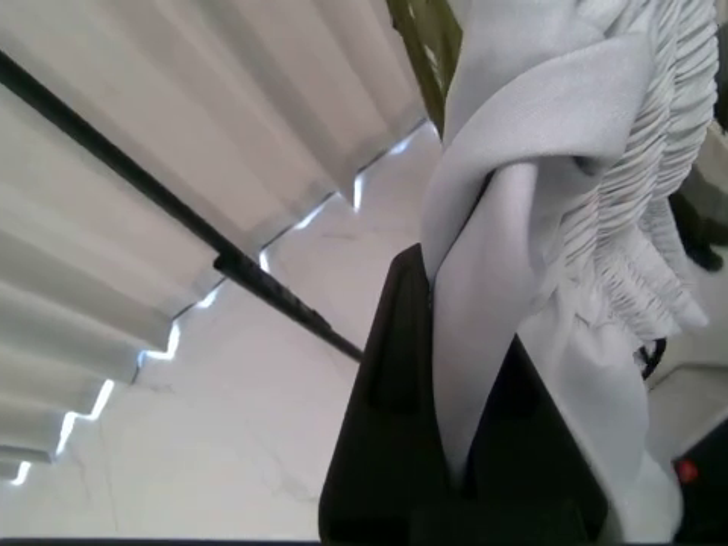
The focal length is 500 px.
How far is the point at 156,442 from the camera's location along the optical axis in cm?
151.2

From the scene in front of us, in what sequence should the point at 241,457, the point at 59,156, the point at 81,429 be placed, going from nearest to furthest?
1. the point at 59,156
2. the point at 241,457
3. the point at 81,429

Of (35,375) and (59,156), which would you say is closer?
(59,156)

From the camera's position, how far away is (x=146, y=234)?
141.6 cm

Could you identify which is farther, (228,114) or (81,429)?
(81,429)

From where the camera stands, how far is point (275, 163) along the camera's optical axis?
147.3 centimetres

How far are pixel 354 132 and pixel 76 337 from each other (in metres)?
1.047

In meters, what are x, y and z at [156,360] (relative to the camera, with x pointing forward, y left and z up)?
(1.670, 0.693, -0.295)

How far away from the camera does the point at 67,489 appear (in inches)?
61.85

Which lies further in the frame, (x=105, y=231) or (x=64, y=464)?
(x=64, y=464)

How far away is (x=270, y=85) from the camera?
1.279m

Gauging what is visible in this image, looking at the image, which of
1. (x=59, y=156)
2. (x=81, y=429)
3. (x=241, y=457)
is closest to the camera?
(x=59, y=156)

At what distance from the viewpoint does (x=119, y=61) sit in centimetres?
109.7

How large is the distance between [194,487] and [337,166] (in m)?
1.034

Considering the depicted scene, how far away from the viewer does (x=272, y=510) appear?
4.125 feet

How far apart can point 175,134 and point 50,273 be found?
50.6 cm

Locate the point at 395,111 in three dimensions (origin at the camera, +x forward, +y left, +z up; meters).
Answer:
(1.561, -0.102, 0.515)

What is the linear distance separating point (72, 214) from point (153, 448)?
0.731 meters

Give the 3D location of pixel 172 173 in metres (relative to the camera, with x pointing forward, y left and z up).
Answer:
(1.355, 0.520, 0.270)

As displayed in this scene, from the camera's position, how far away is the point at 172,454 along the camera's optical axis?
4.817 feet

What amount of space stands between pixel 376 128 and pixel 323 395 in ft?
2.762

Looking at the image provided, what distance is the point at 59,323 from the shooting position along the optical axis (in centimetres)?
144.4

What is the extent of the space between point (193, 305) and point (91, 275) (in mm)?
350
